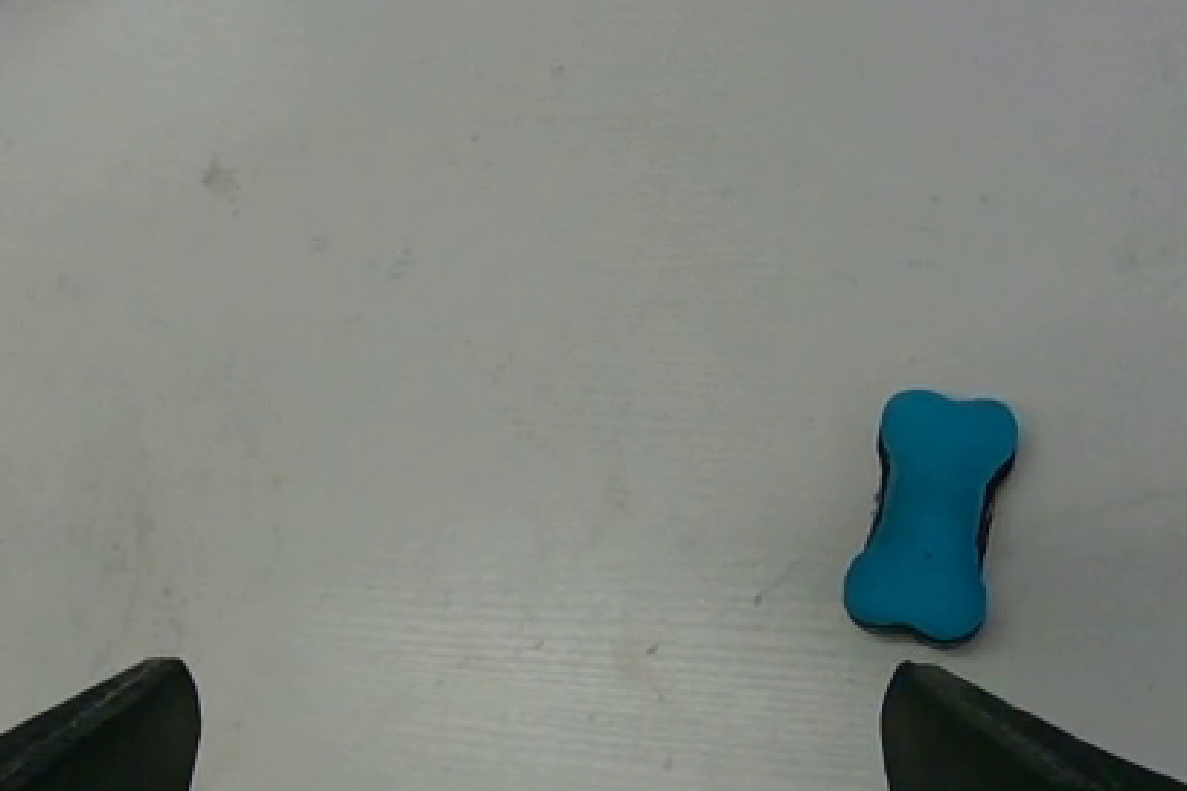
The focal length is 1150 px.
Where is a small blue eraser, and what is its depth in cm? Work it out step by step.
Pixel: (929, 516)
Opposite edges: (909, 635), (953, 398)
Span in the image = sqrt((953 - 909)^2 + (635 - 398)^2) = 241 px
Real span ≈ 7.0 cm
Distance from the camera = focal length * real span / span in the image = 1150 * 7.0 / 241 = 33.4 cm
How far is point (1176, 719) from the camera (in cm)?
30.8
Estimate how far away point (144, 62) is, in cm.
47.8
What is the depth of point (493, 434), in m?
0.388
